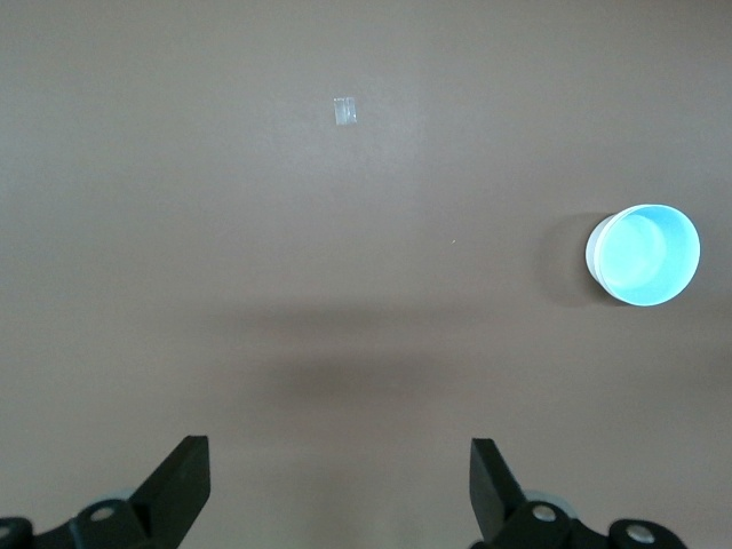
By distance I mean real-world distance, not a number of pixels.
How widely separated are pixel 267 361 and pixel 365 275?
0.172 m

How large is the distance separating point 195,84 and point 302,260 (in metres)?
0.242

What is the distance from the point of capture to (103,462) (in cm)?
59.5

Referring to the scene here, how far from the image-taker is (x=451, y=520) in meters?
0.625

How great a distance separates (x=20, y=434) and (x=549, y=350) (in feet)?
2.337

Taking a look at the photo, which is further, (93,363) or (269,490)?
(269,490)

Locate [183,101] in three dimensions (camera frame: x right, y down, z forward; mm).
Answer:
(-220, -211, 521)

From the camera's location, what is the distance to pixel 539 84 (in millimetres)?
530

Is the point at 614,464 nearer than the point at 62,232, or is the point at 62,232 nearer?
the point at 62,232

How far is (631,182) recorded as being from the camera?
553 mm

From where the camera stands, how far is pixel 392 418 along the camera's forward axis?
596 mm

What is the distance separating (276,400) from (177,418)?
0.134m

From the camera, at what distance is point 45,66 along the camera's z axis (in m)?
0.511

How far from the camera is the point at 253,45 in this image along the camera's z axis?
1.686ft

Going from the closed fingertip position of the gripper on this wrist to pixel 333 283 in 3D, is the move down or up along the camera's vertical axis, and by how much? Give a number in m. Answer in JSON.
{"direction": "up", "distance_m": 0.058}

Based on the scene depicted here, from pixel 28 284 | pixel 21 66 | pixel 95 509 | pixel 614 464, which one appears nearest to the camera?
pixel 95 509

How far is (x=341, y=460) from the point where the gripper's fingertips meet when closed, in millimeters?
478

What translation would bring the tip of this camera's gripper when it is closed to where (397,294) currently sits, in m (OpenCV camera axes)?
(0.046, -0.043, 0.403)

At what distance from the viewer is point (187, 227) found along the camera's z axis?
1.791 ft

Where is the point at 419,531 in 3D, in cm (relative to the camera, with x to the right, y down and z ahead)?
(7.1, 35.8, 62.6)

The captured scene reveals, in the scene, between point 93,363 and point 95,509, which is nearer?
point 95,509

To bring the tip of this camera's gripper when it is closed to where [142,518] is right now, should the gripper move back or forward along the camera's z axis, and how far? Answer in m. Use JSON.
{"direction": "back", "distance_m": 0.053}

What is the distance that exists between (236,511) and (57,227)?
0.442 meters

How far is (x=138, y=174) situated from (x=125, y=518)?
0.519 m

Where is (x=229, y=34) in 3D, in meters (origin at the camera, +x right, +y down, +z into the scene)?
(-0.163, -0.284, 0.511)

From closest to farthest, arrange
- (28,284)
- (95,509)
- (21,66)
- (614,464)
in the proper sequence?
(95,509) < (21,66) < (28,284) < (614,464)

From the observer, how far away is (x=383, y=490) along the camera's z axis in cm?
61.4
